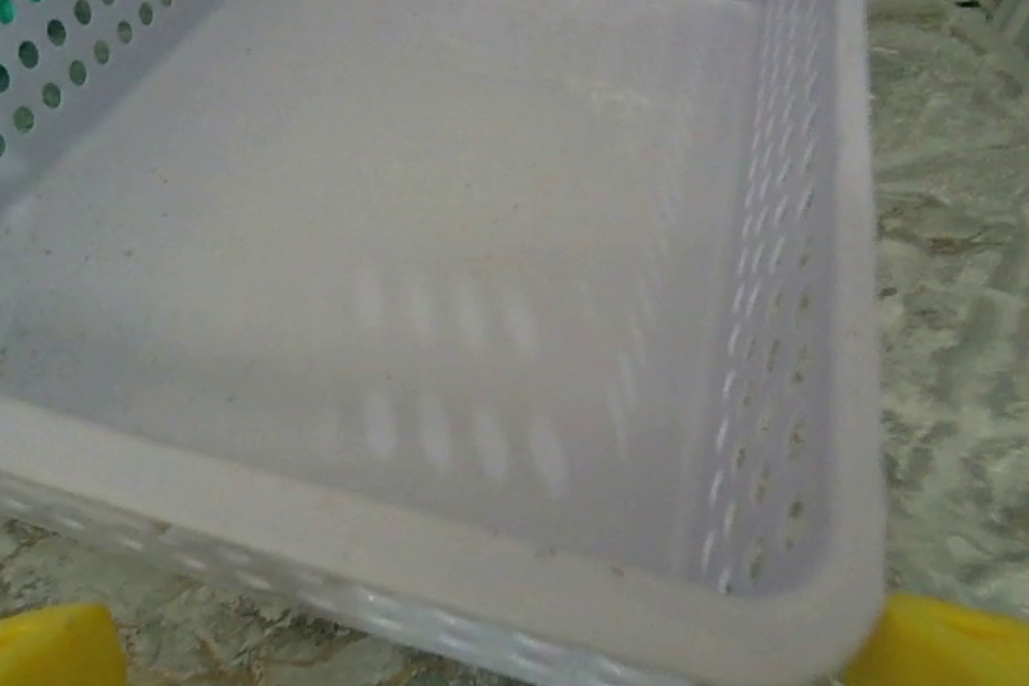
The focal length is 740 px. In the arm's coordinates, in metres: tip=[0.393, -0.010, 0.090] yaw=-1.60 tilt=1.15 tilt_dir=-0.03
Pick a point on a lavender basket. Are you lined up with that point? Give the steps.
Lavender basket: pixel (436, 545)
Going straight down, the gripper lands at: (483, 635)
Offset right in the image: about -0.006 m
Offset up in the image: about 0.008 m
Image right, in the arm's axes = (cos(yaw), sin(yaw)) = (cos(-1.60), sin(-1.60)) = (-0.029, -1.000)
Image up, in the arm's axes = (-sin(yaw), cos(yaw)) = (1.000, -0.029)
Move = offset right * image right + offset up * image up = -0.006 * (-0.029, -1.000) + 0.008 * (1.000, -0.029) = (0.008, 0.006) m
Goal = tip + move = (0.393, -0.010) + (0.008, 0.006) = (0.401, -0.004) m
Length of the move = sqrt(0.008^2 + 0.006^2) = 0.010 m
Lined up (within 0.02 m)? 0.010 < 0.02, so yes
